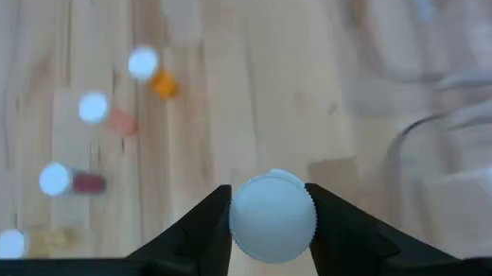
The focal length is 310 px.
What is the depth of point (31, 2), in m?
0.373
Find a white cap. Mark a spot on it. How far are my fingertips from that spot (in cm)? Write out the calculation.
Where the fingertips would meet: pixel (266, 198), depth ≈ 11.0 cm
White cap: pixel (272, 215), depth ≈ 8.7 cm
Forward = object depth - fingertip depth = 8.7 - 11.0 = -2.3 cm
Right of the fingertips ≈ 0.0 cm
Down from the fingertips ≈ 0.1 cm
Distance = √(forward² + right² + down²) = √((-2.3)² + 0.0² + 0.1²) = 2.3 cm
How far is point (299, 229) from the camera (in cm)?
8.7
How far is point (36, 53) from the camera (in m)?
0.356
